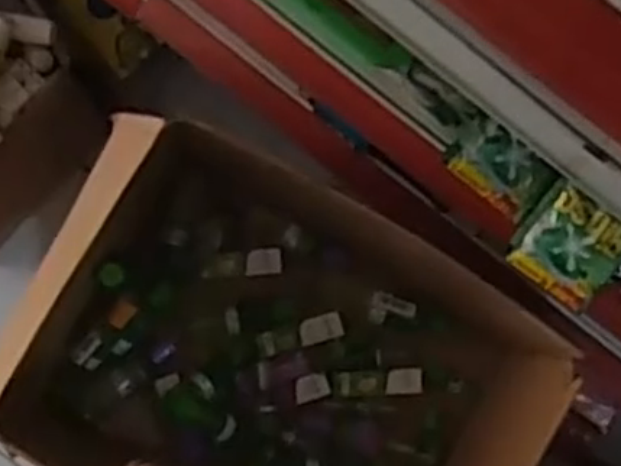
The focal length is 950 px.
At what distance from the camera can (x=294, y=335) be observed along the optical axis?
3.122ft

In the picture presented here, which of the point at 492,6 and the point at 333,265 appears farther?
the point at 333,265

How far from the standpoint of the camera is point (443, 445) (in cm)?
96.6

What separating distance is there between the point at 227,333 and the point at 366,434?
0.171 metres

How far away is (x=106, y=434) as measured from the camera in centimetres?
92.5

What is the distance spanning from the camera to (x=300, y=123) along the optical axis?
0.921m

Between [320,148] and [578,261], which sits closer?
[578,261]

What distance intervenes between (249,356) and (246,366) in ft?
0.036

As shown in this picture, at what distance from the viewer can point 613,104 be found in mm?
394

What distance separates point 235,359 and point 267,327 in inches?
1.80

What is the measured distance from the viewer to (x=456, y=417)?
0.969 m

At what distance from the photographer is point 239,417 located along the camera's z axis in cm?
95.2

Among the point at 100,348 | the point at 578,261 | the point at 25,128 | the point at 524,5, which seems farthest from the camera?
the point at 25,128

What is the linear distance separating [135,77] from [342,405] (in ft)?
1.596

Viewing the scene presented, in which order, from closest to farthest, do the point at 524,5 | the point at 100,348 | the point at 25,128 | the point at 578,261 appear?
the point at 524,5 < the point at 578,261 < the point at 100,348 < the point at 25,128

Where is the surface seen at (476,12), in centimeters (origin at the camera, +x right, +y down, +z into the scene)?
(6.9, -9.2, 41.3)

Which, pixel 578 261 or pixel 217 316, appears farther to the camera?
pixel 217 316

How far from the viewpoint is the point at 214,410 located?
0.938 metres

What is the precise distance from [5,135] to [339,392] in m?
0.463

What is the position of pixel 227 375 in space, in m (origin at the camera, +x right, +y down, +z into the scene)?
(-0.083, 0.144, 0.950)

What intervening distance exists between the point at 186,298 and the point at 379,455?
0.816 ft

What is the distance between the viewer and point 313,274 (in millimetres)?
961

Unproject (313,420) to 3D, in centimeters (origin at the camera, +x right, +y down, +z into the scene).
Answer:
(0.3, 18.6, 93.4)
